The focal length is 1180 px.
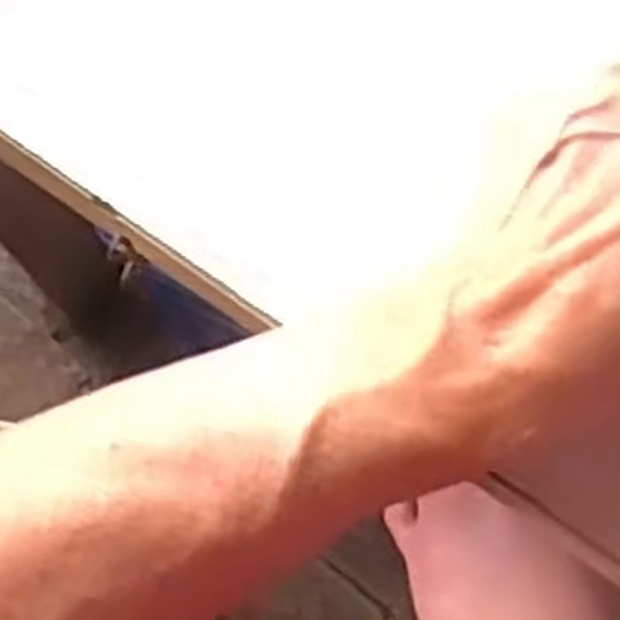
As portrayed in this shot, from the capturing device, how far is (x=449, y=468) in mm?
306

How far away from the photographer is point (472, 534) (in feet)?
1.795

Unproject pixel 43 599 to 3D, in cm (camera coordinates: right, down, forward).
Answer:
(-6.6, 7.1, 29.9)

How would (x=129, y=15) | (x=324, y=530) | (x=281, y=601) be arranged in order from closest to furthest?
(x=324, y=530), (x=129, y=15), (x=281, y=601)

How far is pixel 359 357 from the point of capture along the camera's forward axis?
316 mm

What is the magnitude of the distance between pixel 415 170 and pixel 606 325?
10.2cm

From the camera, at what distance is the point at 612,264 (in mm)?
302

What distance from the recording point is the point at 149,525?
0.303 meters

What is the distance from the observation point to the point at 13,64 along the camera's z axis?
404 millimetres

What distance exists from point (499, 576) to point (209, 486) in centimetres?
25.9

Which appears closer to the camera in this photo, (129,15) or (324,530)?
(324,530)

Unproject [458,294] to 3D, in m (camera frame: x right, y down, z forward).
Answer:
(0.039, -0.004, 0.310)

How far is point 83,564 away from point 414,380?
94mm

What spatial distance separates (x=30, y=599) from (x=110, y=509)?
28mm

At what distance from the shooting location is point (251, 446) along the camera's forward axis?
0.304 m

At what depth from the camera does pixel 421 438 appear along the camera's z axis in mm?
301

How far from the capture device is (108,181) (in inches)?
15.27

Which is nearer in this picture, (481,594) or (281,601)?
(481,594)

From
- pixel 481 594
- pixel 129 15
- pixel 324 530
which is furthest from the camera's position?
pixel 481 594

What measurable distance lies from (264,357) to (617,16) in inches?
6.99

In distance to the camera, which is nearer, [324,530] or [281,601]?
[324,530]

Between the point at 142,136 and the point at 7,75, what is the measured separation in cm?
5.3

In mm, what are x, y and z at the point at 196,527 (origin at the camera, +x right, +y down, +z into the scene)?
(-29, 55, 304)
